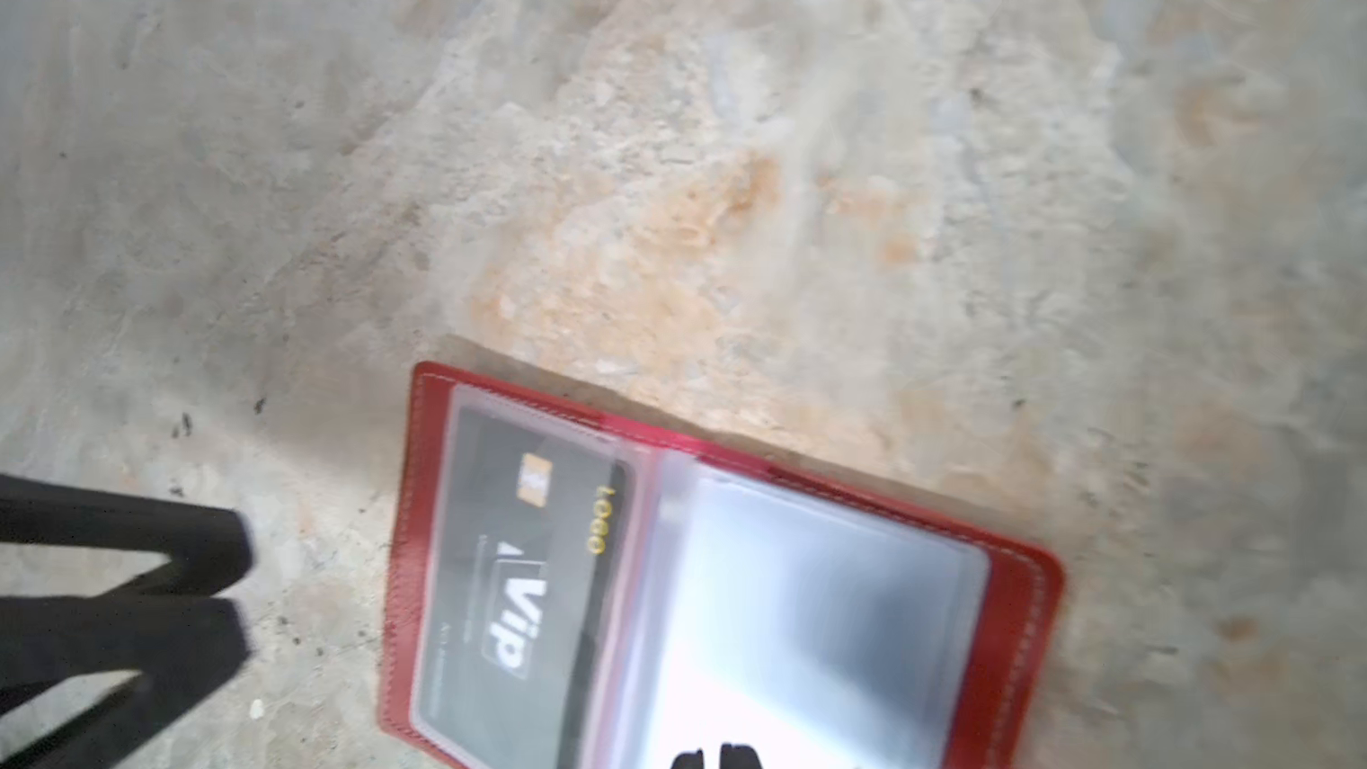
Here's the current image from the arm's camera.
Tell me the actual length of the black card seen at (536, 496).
Roughly 9.1 cm.

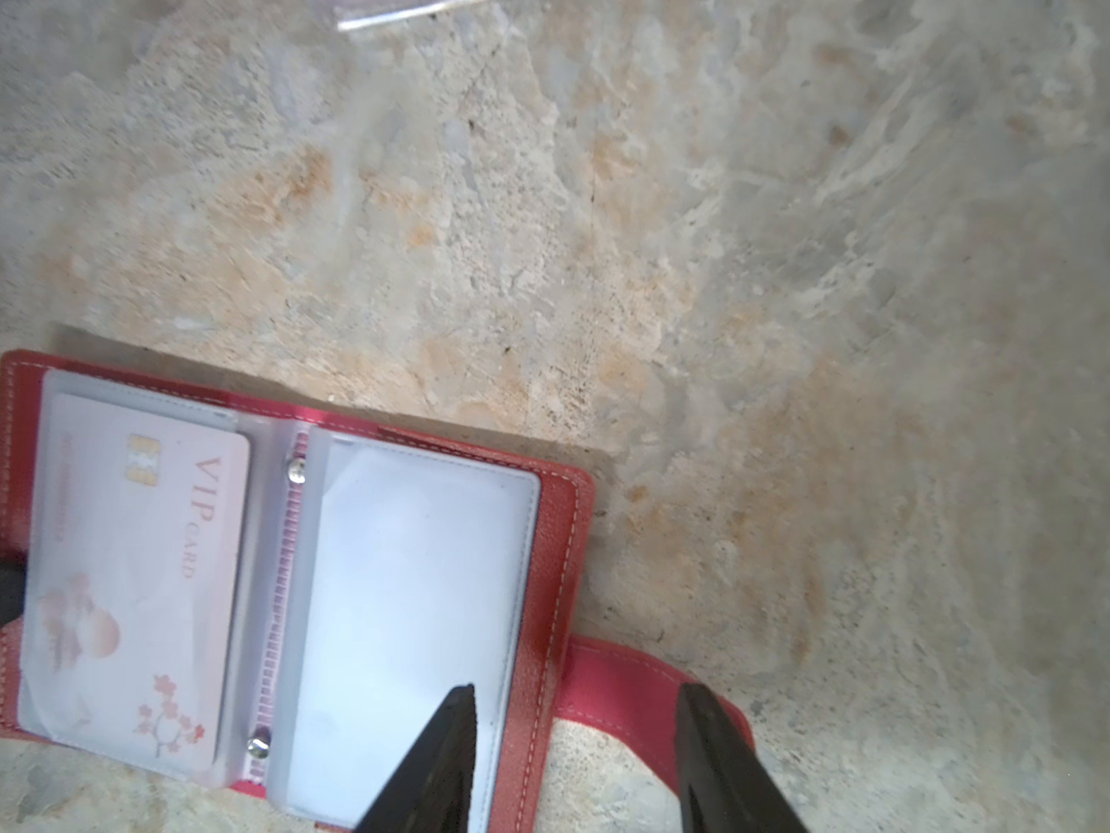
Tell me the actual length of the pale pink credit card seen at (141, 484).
Roughly 8.7 cm.

